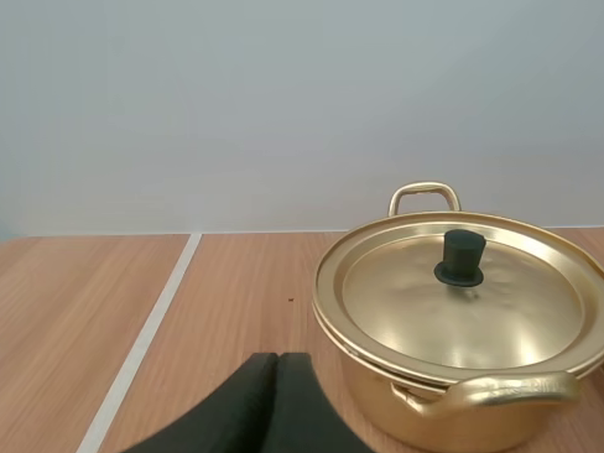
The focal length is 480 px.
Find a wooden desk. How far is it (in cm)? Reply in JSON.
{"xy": [50, 329], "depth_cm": 36.1}
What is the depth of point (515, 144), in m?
0.441
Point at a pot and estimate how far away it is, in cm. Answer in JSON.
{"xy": [470, 422], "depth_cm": 23.3}
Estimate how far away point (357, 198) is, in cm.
47.4
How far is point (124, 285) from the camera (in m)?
0.413
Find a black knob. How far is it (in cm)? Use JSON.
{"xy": [463, 258], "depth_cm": 26.0}
